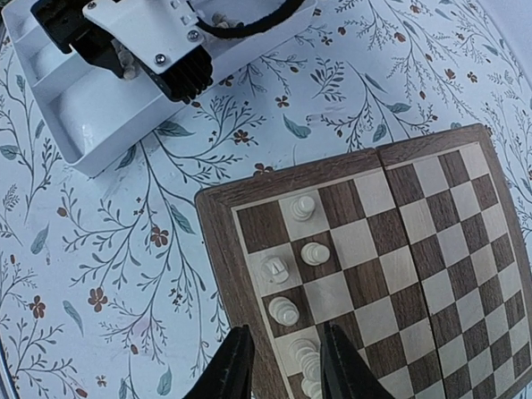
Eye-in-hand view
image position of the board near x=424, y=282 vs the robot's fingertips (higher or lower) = higher
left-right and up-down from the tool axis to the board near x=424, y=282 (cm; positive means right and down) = (11.1, 7.4)
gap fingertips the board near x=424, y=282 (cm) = 16.4
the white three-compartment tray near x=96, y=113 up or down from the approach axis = up
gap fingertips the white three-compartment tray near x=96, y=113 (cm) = 24.5
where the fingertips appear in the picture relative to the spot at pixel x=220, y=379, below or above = above
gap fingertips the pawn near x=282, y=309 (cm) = 10.2
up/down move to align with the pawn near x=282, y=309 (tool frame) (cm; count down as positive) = 7.0
